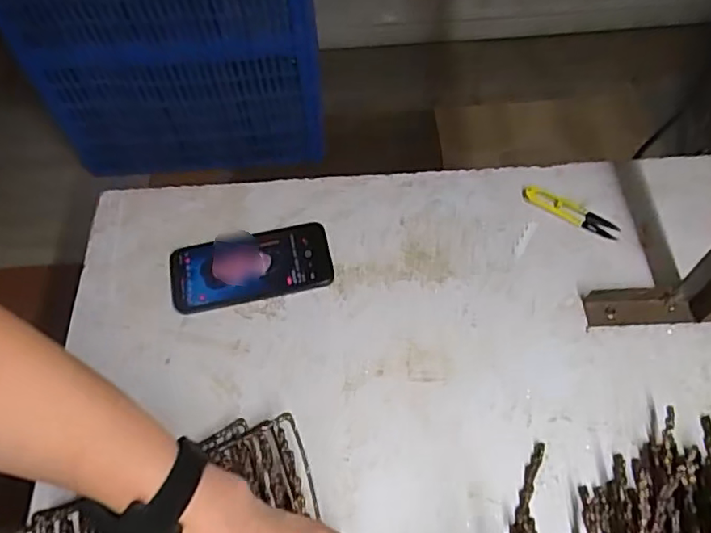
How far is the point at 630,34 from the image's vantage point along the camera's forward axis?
1844 mm

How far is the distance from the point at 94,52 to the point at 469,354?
111.2 centimetres

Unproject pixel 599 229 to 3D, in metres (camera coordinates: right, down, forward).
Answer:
(0.266, -0.040, 0.639)

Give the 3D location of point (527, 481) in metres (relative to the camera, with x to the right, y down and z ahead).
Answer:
(0.150, 0.187, 0.508)

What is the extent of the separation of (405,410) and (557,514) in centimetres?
15.4

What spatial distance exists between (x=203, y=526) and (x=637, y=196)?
1.822 ft

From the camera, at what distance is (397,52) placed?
186.8cm

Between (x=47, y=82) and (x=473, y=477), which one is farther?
(x=47, y=82)

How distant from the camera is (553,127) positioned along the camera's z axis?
1798 millimetres

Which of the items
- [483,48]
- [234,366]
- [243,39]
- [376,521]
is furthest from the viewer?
[483,48]

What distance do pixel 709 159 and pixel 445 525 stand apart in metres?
0.499

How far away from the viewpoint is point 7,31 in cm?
123.8

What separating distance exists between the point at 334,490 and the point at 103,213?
39.9 cm

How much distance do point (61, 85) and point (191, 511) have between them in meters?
1.298

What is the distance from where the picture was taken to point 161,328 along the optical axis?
1.957 feet

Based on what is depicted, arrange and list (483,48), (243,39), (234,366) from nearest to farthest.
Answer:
(234,366), (243,39), (483,48)

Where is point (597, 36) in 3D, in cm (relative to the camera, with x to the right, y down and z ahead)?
(76.7, -72.9, 185.3)

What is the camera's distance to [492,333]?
58.1cm

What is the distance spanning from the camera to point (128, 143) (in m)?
1.635

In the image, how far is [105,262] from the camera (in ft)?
2.090

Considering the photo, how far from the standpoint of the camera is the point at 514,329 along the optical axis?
1.913ft

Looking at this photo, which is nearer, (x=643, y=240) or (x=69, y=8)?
(x=643, y=240)

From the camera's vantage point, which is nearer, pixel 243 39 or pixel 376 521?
pixel 376 521
